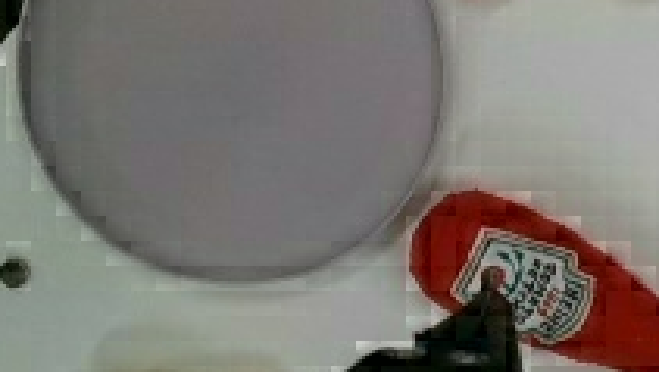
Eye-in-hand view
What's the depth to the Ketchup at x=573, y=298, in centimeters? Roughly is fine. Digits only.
52
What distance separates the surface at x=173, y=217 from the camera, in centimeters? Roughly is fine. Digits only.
57
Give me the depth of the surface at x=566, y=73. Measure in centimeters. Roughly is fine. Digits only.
56
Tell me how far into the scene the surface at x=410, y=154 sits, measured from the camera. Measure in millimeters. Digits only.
564
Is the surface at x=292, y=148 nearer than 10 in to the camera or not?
No.
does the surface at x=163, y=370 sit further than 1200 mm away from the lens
No.
